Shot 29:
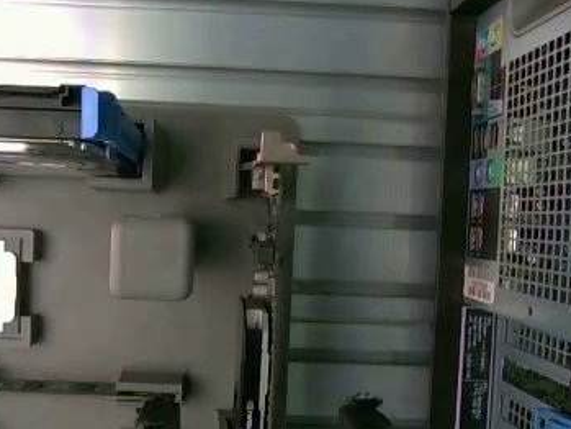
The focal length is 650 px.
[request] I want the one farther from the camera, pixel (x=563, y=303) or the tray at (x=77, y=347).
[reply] The tray at (x=77, y=347).
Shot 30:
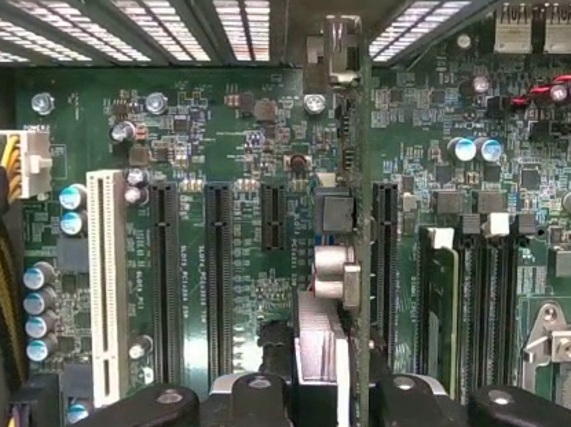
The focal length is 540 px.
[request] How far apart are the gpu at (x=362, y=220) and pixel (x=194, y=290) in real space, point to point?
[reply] Approximately 108mm.
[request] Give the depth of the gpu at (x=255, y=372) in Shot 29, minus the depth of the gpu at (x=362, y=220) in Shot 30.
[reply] 172mm.
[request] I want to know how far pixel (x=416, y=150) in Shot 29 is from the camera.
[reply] Approximately 379mm.
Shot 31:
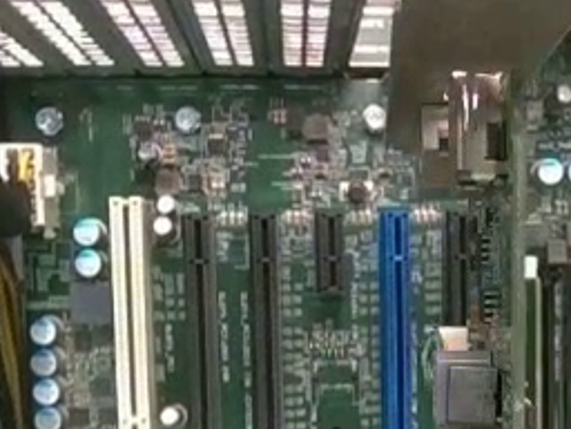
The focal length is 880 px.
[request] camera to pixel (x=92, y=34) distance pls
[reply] Approximately 241mm.
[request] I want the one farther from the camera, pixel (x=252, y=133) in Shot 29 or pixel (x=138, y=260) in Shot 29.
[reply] Pixel (x=252, y=133) in Shot 29.
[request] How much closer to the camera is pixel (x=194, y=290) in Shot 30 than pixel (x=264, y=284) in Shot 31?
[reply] 68mm.
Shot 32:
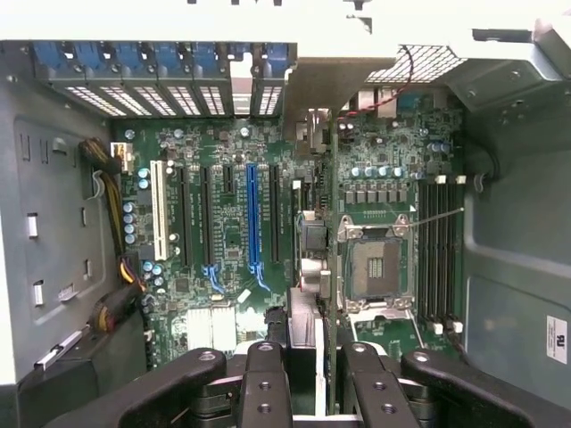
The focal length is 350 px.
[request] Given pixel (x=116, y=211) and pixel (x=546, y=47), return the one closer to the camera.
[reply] Pixel (x=546, y=47).
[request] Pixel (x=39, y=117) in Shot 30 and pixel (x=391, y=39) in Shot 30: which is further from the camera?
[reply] Pixel (x=39, y=117) in Shot 30.
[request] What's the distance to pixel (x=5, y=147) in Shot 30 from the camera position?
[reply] Approximately 174mm.
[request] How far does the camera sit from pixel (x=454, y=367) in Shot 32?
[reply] Approximately 95mm.
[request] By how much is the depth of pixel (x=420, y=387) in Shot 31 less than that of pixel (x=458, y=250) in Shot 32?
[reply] 72mm.
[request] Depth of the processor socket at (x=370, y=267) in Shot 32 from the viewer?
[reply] Approximately 339mm.
